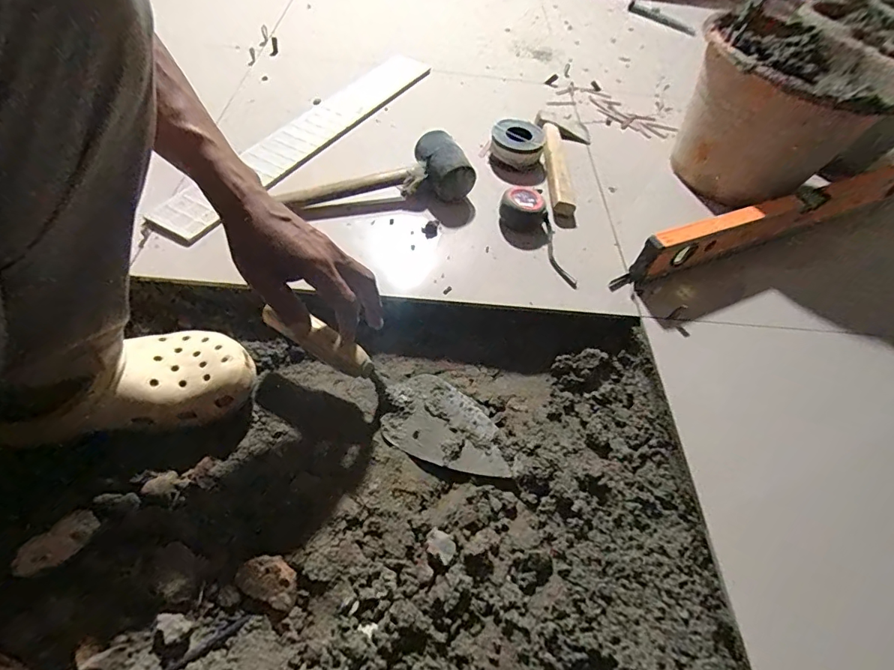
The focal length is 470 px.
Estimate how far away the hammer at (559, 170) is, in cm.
74.2
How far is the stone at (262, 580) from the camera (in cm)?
40.5
